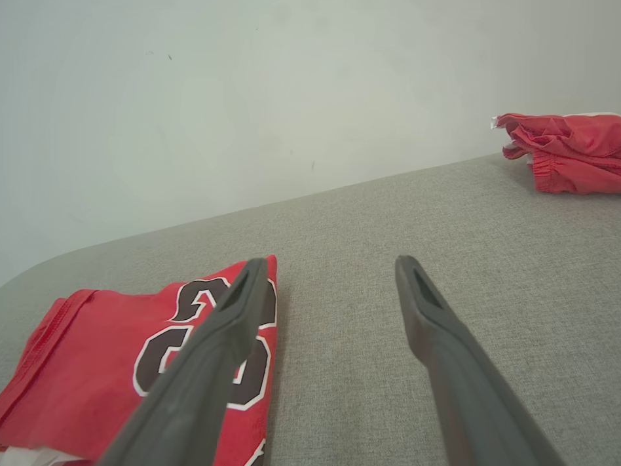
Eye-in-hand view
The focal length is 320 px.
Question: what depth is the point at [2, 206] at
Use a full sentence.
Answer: The point at [2, 206] lies at roughly 804 mm from the camera.

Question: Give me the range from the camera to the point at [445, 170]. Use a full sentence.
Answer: The camera sees the point at [445, 170] at a depth of 439 mm.

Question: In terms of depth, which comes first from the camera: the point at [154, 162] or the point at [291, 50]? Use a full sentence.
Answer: Of the point at [154, 162] and the point at [291, 50], nearest the camera position is the point at [291, 50].

